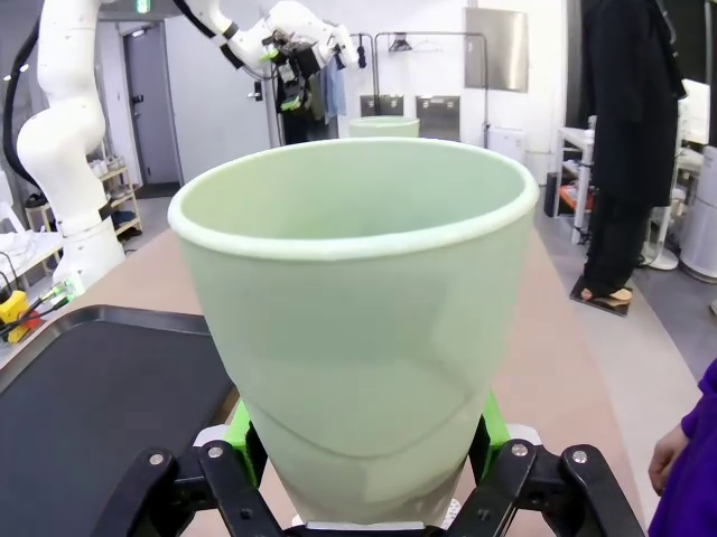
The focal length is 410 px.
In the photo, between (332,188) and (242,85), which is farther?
(242,85)

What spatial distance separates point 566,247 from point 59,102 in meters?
2.740

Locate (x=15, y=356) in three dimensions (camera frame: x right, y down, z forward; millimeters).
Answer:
(-362, 78, 309)

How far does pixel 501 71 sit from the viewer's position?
3.287 metres

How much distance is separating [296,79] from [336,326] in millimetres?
694

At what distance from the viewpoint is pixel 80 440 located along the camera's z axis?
0.781 ft

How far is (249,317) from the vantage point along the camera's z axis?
2.58 inches

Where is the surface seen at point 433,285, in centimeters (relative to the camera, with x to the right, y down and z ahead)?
(1.1, 0.1, 6.0)

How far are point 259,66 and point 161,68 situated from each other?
13.901 ft

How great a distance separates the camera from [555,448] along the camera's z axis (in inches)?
9.07

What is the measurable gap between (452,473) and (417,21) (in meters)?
3.977

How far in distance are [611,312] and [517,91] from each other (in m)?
2.505

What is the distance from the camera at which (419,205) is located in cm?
12.0

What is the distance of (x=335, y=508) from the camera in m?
0.103

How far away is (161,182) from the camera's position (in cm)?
459.7

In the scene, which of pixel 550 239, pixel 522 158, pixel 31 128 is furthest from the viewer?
pixel 522 158

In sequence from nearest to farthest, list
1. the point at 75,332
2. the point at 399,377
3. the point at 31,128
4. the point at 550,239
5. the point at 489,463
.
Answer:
the point at 399,377
the point at 489,463
the point at 75,332
the point at 31,128
the point at 550,239

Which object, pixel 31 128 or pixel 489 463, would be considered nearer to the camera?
pixel 489 463

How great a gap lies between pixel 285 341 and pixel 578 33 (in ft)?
14.142

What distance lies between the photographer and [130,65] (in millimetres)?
3900

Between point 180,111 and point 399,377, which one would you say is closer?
point 399,377

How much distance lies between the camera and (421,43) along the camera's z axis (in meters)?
3.284

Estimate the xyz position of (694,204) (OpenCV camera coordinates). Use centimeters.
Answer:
(220.7, -51.6, 201.9)
